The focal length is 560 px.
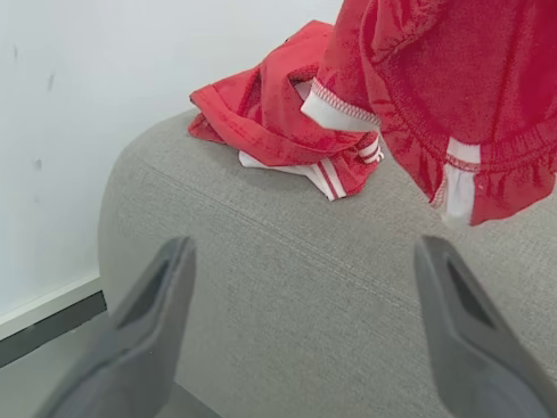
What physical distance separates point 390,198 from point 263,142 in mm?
117

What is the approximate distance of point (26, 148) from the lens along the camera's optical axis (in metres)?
0.643

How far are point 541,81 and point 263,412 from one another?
0.353 meters

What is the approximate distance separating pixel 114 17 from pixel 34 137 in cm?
16.9

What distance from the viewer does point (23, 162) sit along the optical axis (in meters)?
0.644

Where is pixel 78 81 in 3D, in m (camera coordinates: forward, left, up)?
(0.661, 0.232, 0.149)

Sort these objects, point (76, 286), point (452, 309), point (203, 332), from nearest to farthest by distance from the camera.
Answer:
point (452, 309) < point (203, 332) < point (76, 286)

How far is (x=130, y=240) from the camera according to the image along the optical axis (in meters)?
0.552

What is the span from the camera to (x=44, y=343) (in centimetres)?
73.9

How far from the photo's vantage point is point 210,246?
0.488m

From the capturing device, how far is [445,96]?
0.308 m

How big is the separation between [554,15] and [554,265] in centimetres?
20.3

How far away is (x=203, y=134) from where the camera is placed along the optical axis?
553mm

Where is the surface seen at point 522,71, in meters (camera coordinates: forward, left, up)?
(0.287, -0.129, 0.073)

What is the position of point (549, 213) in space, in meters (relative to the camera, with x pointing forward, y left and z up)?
(0.449, -0.227, -0.003)

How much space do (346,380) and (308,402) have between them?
50 mm

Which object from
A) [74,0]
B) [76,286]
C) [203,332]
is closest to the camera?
[203,332]

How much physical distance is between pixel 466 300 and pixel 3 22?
609mm

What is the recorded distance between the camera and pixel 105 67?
682 mm

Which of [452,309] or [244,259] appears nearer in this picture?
[452,309]

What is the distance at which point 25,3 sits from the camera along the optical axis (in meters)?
0.585

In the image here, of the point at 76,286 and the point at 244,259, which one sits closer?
the point at 244,259
